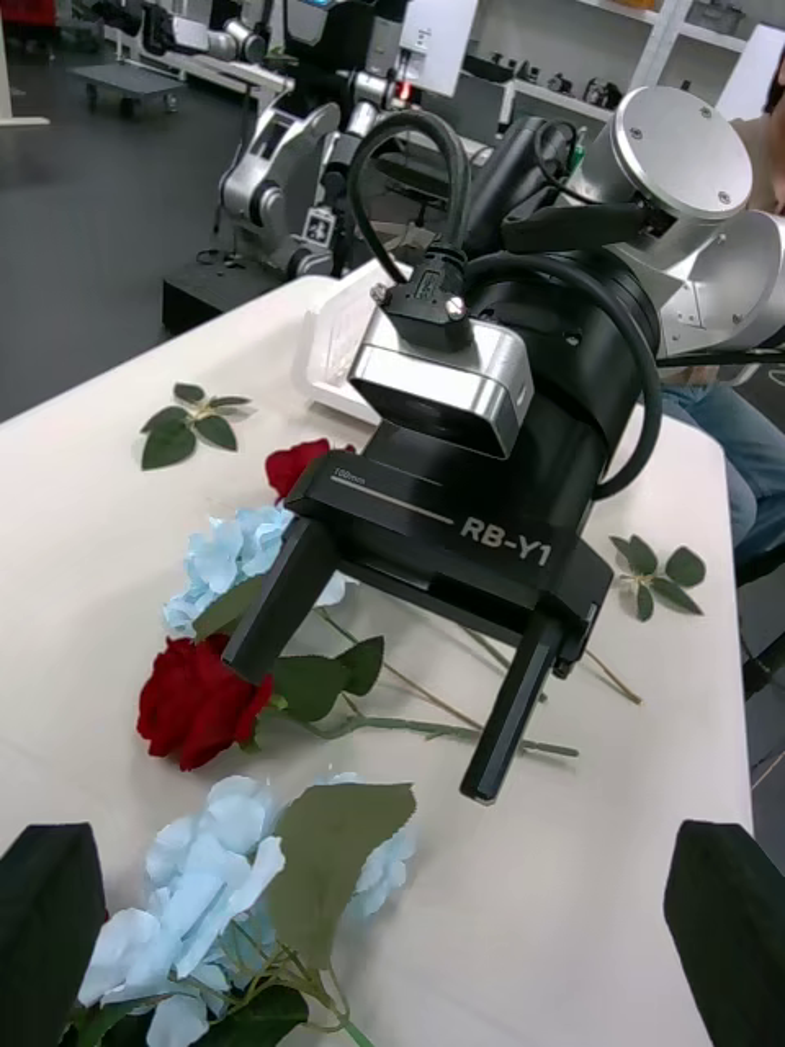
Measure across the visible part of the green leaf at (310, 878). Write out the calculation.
Physical span ≈ 7.8 cm
Opposite edges: (278, 938), (363, 783)
Span in the image = √((363 - 278)² + (938 - 783)²) = 177 px
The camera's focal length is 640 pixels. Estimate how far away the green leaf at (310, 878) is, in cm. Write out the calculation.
Distance from the camera = focal length × physical span / span in the image = 640 × 7.8 / 177 = 28.2 cm
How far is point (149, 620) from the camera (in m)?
0.478
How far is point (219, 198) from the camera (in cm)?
199.3
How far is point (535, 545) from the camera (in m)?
0.216
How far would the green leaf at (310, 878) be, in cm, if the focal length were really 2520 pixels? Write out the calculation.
Distance from the camera = focal length × physical span / span in the image = 2520 × 7.8 / 177 = 111.1 cm
